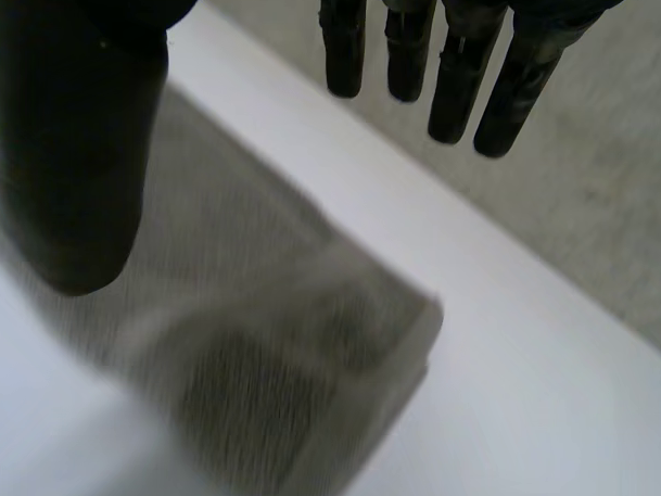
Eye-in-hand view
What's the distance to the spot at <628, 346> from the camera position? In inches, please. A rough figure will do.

21 inches

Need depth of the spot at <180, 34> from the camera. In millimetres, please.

633 millimetres

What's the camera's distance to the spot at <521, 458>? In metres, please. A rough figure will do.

0.40 metres

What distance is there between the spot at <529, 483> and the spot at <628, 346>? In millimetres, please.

265 millimetres

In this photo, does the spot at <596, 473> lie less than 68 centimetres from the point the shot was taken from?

yes

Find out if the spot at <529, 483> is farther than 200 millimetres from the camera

yes

